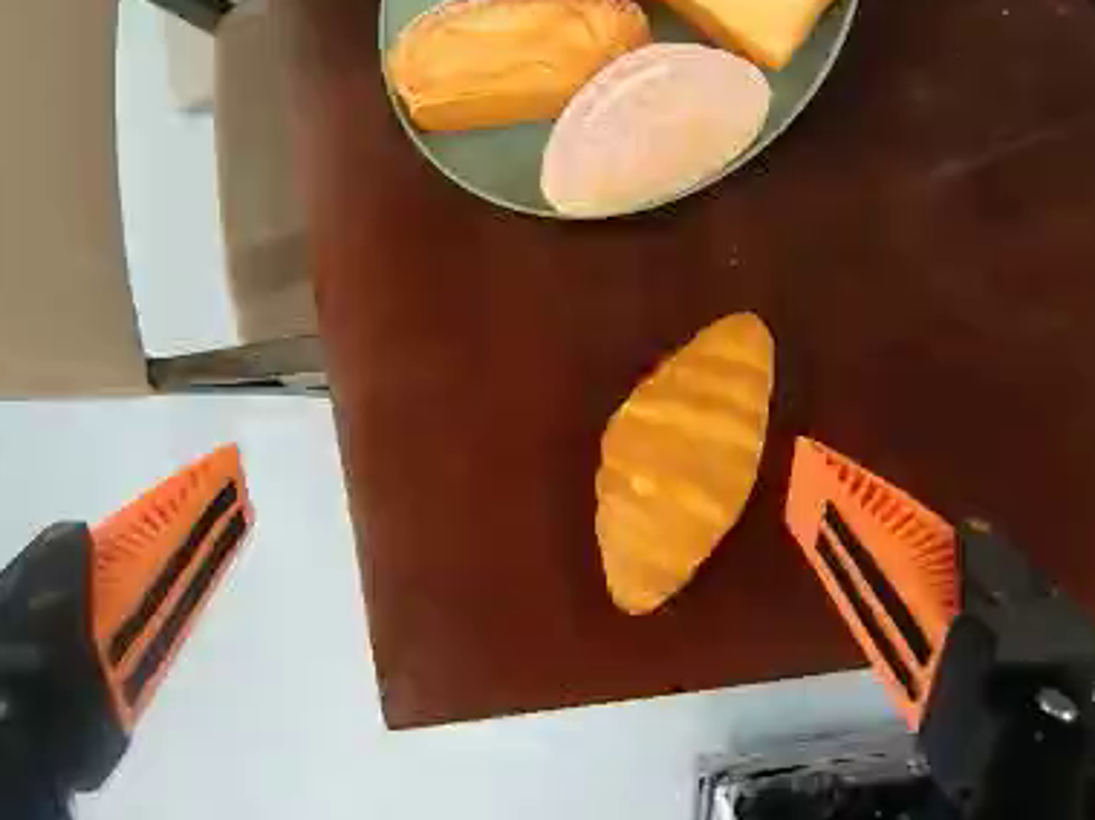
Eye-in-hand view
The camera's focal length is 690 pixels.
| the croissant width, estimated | 7.0 cm |
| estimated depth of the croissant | 29.2 cm |
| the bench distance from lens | 30.3 cm |
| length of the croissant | 12.8 cm |
